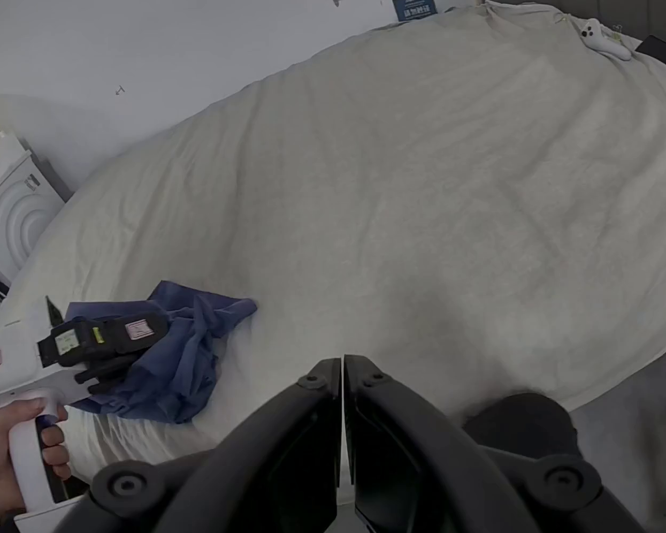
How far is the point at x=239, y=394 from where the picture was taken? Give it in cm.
23.7 centimetres.
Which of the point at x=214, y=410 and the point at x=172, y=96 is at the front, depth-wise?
The point at x=214, y=410.
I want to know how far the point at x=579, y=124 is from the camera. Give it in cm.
26.5 centimetres.
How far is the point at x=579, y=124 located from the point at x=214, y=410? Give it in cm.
50.6 centimetres.
